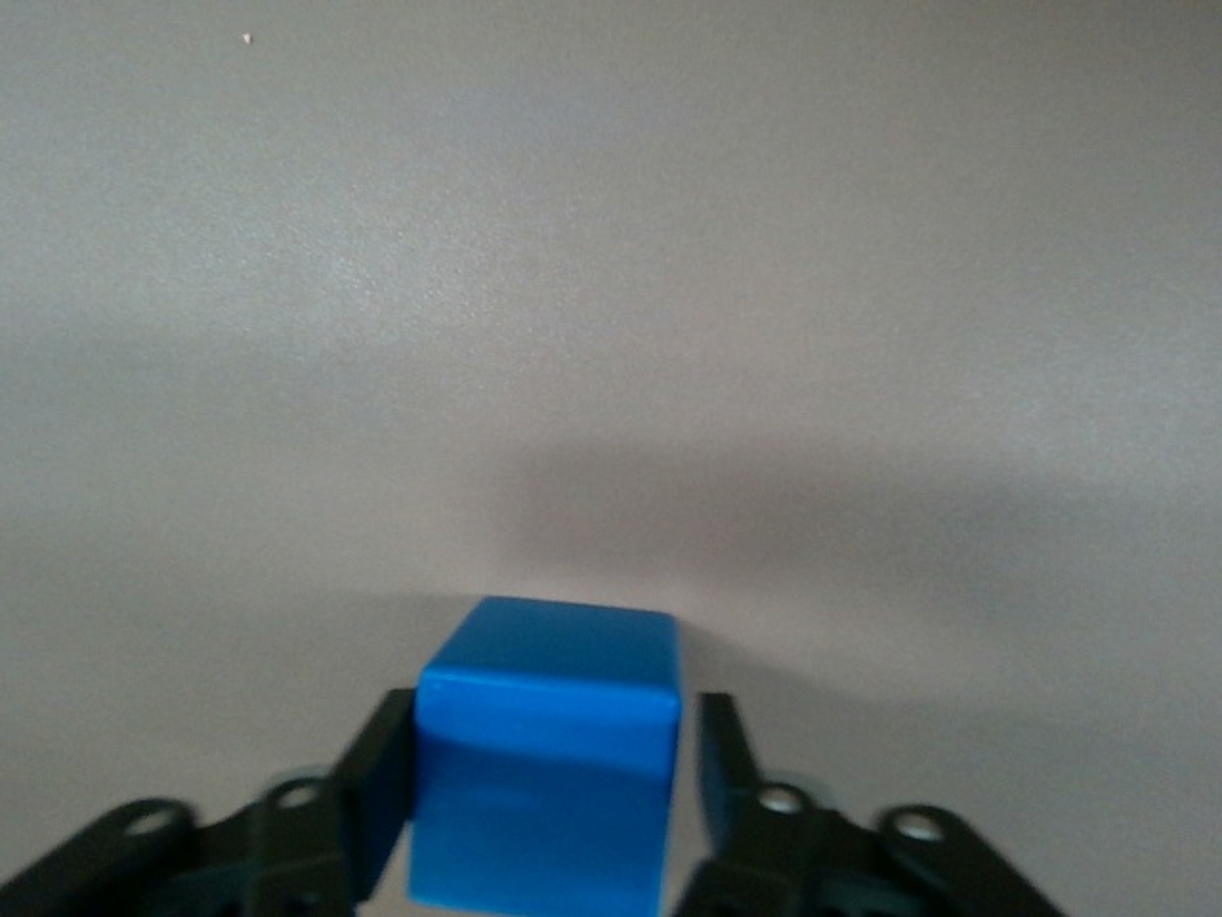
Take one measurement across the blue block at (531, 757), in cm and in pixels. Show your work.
Actual size: about 4.8 cm
Opposite edges: (417, 747), (673, 771)
Size in pixels = sqrt((673 - 417)^2 + (771 - 747)^2) = 257 px
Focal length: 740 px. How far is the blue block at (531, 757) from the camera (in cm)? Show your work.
Depth = focal length * actual size / size in pixels = 740 * 4.8 / 257 = 13.8 cm
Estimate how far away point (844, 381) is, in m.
0.17
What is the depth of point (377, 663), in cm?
18.4
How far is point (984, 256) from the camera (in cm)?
16.6
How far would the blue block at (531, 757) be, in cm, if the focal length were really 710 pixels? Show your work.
Depth = focal length * actual size / size in pixels = 710 * 4.8 / 257 = 13.3 cm
